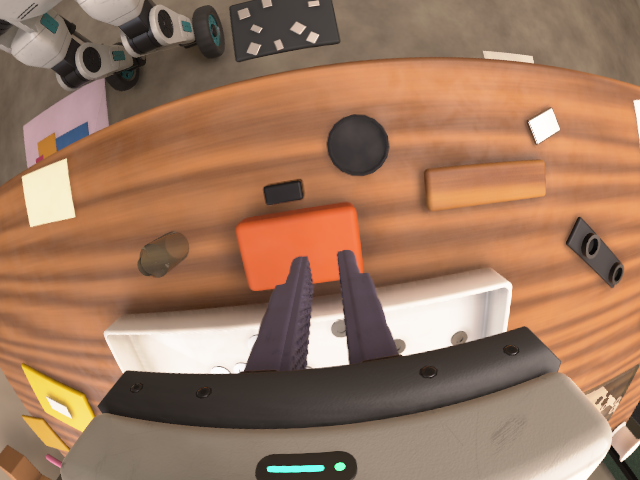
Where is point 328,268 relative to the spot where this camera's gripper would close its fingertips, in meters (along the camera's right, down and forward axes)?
(0.005, 0.010, 0.107)

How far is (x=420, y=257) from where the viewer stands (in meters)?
0.352

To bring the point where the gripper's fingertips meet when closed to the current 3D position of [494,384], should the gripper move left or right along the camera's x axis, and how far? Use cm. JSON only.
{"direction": "right", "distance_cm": 3.7}

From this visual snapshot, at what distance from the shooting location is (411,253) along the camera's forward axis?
1.151 ft

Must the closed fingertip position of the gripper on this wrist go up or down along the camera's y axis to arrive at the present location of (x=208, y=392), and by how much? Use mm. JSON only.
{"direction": "down", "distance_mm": 20}

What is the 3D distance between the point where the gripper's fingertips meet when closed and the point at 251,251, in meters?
0.128

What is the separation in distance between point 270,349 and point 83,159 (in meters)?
0.413

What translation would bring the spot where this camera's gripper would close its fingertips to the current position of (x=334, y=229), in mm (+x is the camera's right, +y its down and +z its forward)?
(11, -31, 95)

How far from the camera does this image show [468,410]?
5.0 centimetres

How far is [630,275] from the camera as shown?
1.184 ft

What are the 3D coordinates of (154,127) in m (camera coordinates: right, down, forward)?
(-0.203, -0.138, 0.310)

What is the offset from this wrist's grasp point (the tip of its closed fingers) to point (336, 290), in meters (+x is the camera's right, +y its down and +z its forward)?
(0.017, 0.042, 0.158)

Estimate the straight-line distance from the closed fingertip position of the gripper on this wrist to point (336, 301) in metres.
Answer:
0.143

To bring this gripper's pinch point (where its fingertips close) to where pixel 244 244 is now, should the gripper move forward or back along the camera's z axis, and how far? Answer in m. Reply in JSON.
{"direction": "forward", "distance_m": 0.101}

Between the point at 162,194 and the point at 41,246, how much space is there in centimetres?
29.3

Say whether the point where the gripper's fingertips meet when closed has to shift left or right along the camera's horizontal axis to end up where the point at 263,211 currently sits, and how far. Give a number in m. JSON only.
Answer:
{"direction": "left", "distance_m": 0.069}

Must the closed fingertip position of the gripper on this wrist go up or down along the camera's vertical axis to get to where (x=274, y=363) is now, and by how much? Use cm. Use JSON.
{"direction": "down", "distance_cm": 2.1}

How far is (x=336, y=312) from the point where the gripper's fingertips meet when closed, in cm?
12.4

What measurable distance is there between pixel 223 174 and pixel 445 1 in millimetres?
1218

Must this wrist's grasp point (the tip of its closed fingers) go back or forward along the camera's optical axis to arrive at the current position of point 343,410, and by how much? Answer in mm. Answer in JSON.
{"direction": "back", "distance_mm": 149}
